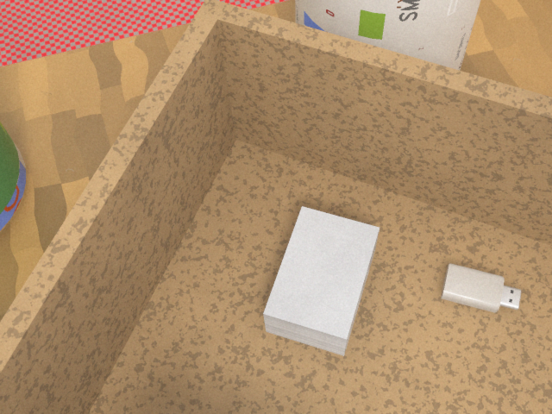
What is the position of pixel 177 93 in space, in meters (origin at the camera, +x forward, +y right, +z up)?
(0.225, -0.032, 0.037)

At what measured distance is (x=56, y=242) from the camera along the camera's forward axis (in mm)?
197

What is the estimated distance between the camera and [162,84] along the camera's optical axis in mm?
223

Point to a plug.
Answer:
[479,289]

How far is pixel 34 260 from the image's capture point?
279mm

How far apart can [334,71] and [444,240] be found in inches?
3.31

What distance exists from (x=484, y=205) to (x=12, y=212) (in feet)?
0.615

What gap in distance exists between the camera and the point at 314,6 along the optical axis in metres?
0.259

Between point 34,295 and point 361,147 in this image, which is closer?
point 34,295

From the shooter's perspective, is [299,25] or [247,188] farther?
[247,188]

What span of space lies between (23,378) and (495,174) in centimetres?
16.8

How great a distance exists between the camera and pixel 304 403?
244 mm

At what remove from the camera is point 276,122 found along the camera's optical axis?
0.274 meters

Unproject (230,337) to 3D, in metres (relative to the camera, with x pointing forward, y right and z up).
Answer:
(0.256, -0.017, -0.048)

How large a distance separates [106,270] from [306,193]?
0.096 metres

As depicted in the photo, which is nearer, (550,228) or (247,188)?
(550,228)

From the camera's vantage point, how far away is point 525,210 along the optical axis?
25.7 cm

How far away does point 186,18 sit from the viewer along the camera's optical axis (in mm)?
1298
